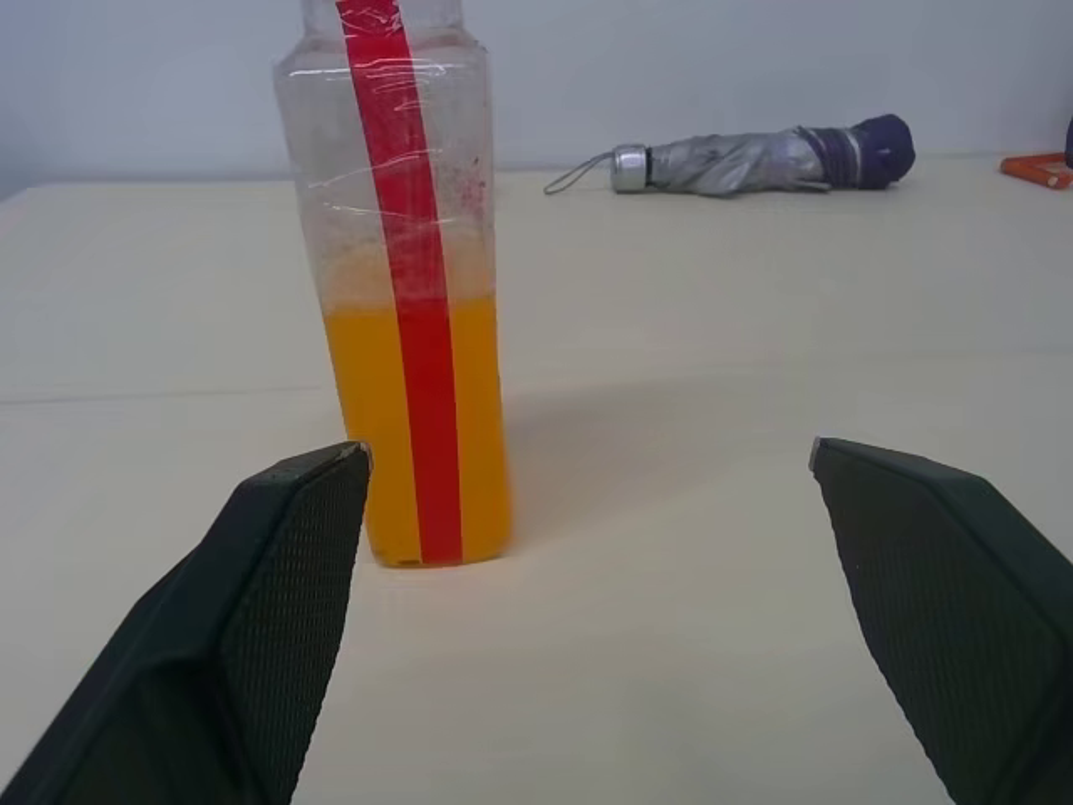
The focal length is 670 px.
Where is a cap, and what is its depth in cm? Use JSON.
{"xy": [631, 158], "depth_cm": 52.5}
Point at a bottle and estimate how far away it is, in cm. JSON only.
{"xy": [381, 88], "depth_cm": 13.7}
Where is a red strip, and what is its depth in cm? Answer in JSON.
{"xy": [378, 49], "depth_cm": 13.5}
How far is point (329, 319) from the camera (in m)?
0.161
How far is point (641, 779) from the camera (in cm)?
13.8
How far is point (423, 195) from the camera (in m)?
0.147
